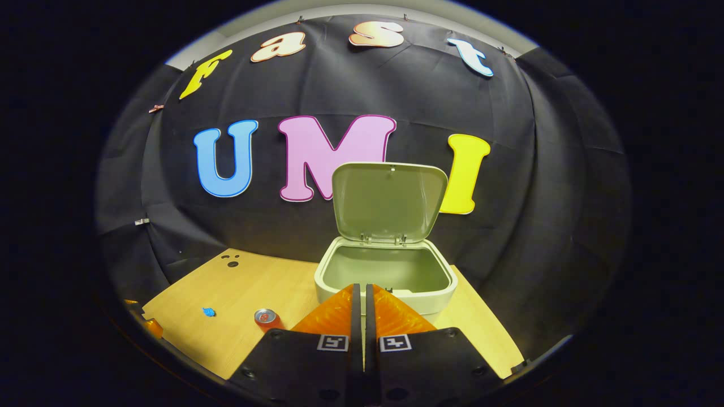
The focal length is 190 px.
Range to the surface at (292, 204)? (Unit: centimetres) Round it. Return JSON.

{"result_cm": 57}

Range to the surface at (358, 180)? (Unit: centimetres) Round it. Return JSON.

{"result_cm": 29}

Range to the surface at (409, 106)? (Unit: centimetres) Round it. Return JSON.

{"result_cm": 43}

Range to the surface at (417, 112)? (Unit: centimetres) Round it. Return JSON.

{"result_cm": 43}

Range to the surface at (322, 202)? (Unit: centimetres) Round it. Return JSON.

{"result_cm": 56}

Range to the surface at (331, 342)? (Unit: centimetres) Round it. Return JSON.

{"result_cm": 6}

